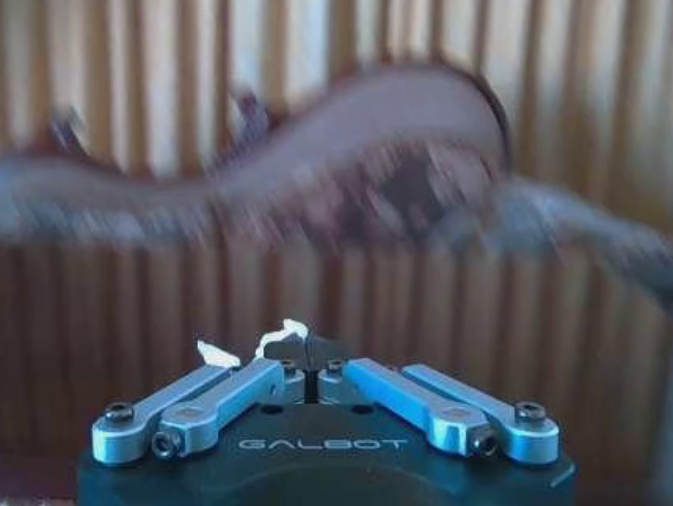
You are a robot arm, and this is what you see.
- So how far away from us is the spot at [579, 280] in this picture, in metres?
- Roughly 0.67 m.
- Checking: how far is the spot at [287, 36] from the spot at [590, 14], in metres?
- Approximately 1.15 m.
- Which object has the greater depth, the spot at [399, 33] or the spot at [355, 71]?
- The spot at [399, 33] is further away.
